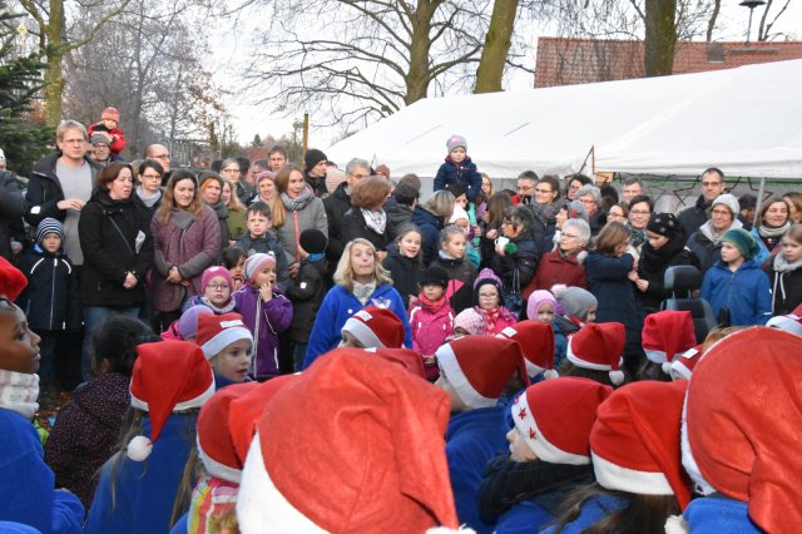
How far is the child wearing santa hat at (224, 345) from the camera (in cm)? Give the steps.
Endpoints: (225, 313), (225, 386)
Physical size ~ 37.4 cm
Apparent size = 386 - 313 = 73 px
Focal length ~ 880 px
Depth = focal length * physical size / apparent size = 880 * 37.4 / 73 = 450.8 cm
